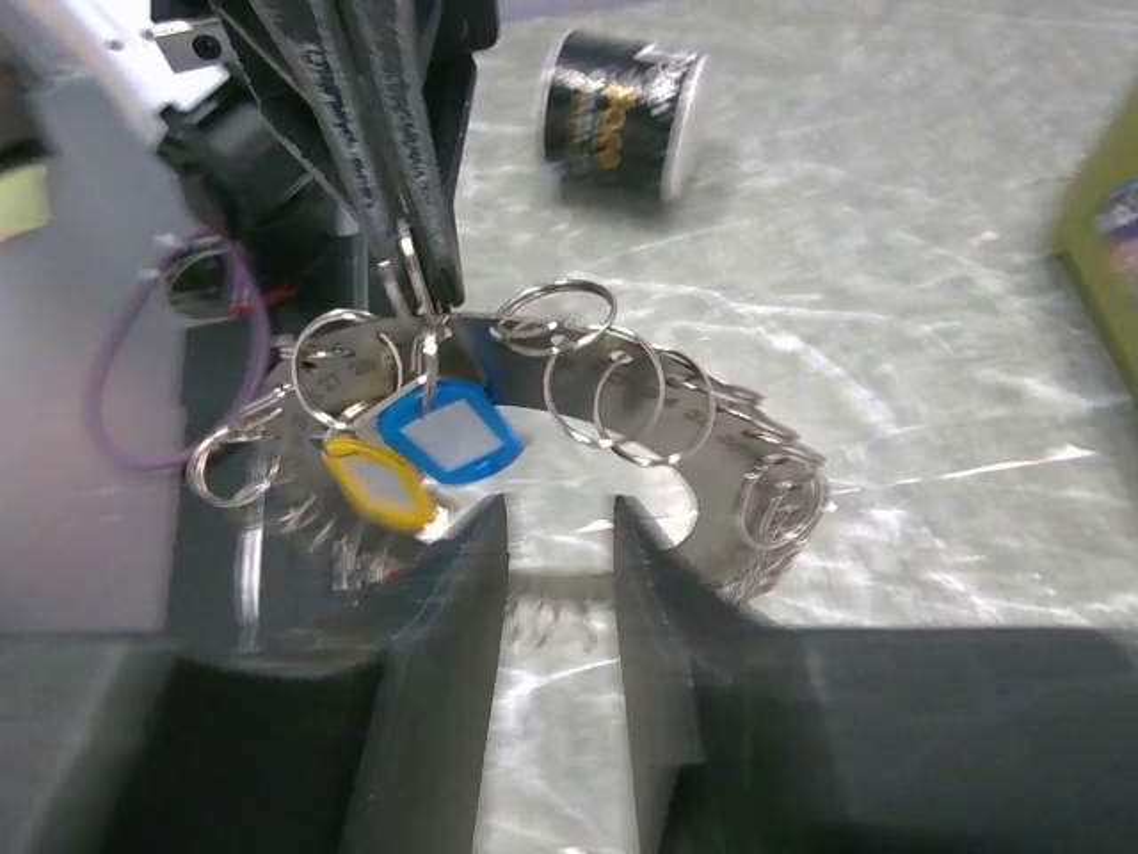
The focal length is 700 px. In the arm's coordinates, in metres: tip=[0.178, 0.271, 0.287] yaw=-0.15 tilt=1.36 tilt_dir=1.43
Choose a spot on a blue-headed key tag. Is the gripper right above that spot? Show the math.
Blue-headed key tag: at (464, 410)
Spot straight below the gripper: (593, 685)
Offset right in the image ~ -0.016 m
Offset up in the image ~ 0.013 m
Image right, in the arm's axes = (cos(yaw), sin(yaw)) = (cos(-0.15), sin(-0.15)) = (0.989, -0.149)
Image up, in the arm's axes = (-sin(yaw), cos(yaw)) = (0.149, 0.989)
Move = offset right * image right + offset up * image up = -0.016 * (0.989, -0.149) + 0.013 * (0.149, 0.989) = (-0.014, 0.015) m
New position = tip + move = (0.178, 0.271) + (-0.014, 0.015) = (0.164, 0.286) m
Length of the move = sqrt((-0.014)**2 + 0.015**2) = 0.021 m
Lined up (within 0.02 m)? 0.021 >= 0.02, so no
